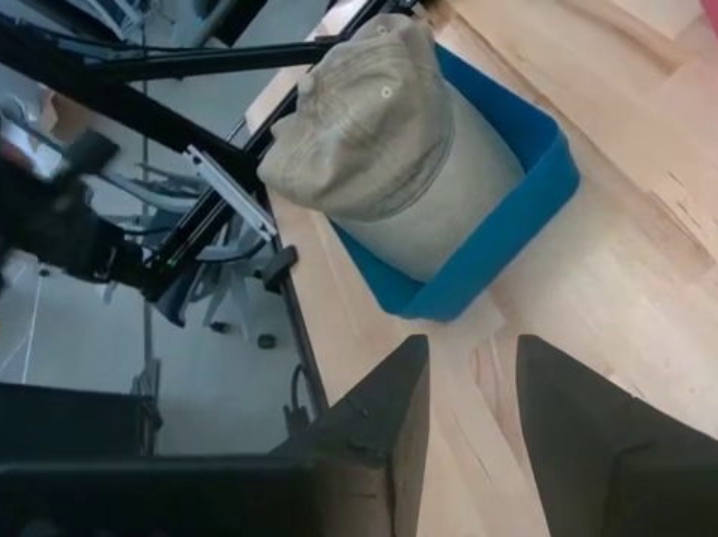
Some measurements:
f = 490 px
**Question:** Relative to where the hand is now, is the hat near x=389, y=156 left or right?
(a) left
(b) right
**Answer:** a

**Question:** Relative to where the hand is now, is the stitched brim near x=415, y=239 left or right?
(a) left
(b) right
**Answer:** a

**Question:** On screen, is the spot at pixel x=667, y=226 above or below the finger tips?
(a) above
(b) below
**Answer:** a

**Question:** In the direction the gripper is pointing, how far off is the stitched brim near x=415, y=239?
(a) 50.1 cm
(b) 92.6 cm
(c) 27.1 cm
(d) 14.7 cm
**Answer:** c

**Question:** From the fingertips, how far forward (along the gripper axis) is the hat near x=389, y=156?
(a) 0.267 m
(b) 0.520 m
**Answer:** a

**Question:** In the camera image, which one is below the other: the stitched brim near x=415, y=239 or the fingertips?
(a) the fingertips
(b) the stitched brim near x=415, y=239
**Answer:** a

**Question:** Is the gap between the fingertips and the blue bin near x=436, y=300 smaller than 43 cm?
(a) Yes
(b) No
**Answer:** a

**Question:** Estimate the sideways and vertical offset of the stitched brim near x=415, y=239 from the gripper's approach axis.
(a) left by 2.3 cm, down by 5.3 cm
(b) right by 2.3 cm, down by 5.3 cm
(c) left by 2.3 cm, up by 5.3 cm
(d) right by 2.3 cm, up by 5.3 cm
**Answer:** a

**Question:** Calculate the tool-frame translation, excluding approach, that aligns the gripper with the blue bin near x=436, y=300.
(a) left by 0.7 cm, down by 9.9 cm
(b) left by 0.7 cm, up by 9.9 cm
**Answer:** a

